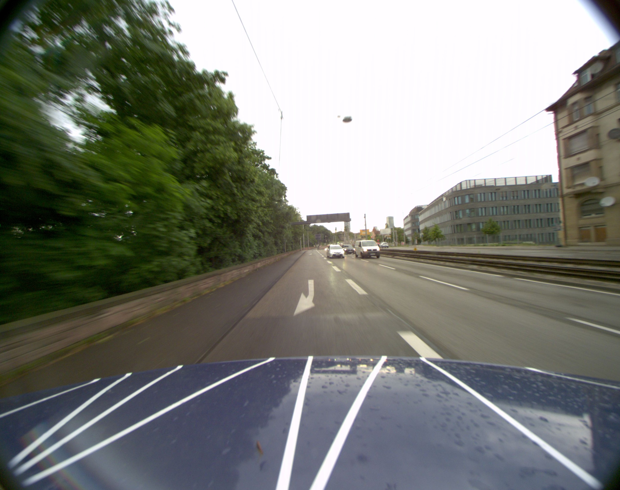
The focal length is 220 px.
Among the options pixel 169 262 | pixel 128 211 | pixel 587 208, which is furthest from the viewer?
pixel 587 208

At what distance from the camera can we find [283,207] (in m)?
26.0

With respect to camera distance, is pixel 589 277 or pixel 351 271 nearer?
pixel 589 277

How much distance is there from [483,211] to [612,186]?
37.4 metres

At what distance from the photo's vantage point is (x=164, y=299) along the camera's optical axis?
5.34m

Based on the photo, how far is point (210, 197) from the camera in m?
10.0

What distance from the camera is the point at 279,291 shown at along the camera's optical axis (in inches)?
323

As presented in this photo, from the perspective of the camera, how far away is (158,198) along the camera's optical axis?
6.48m

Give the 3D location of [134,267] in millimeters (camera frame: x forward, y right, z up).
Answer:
(7024, -5709, -641)

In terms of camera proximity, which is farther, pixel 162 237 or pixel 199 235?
pixel 199 235

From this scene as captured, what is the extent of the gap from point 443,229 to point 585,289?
66.4 meters

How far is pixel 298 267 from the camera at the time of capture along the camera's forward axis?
16976mm

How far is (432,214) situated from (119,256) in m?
83.6

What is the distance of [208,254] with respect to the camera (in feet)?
36.0

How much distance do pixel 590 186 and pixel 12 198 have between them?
36.9 meters

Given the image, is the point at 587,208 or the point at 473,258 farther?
the point at 587,208

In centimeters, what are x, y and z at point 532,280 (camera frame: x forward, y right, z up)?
(787, 801, -120)

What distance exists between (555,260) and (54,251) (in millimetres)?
21042

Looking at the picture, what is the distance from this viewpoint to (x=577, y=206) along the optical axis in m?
23.1

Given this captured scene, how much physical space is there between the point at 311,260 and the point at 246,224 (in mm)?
13006

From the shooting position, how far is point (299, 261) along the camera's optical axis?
74.9 ft

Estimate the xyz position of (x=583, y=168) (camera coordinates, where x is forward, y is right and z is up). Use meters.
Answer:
(21.89, 27.37, 7.89)

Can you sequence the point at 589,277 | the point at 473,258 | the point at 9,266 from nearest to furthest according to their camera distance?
the point at 9,266
the point at 589,277
the point at 473,258
